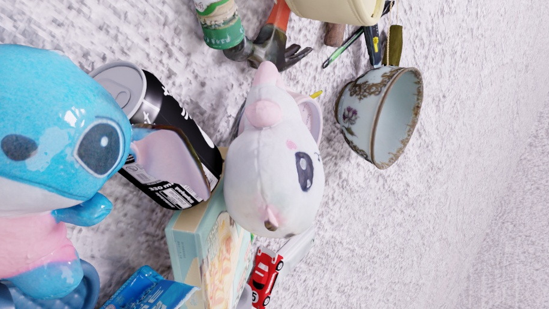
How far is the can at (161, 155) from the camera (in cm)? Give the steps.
Endpoints: (91, 71), (204, 200)
Real size ≈ 15.3 cm
Size in pixels = √((204 − 91)² + (200 − 71)²) = 171 px
Focal length ≈ 550 px
Depth = focal length × real size ÷ size in pixels = 550 × 15.3 ÷ 171 = 49.2 cm
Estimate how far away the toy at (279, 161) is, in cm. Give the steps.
Endpoints: (274, 65), (243, 227)
Real size ≈ 16.8 cm
Size in pixels = √((274 − 243)² + (227 − 65)²) = 165 px
Depth = focal length × real size ÷ size in pixels = 550 × 16.8 ÷ 165 = 56.0 cm
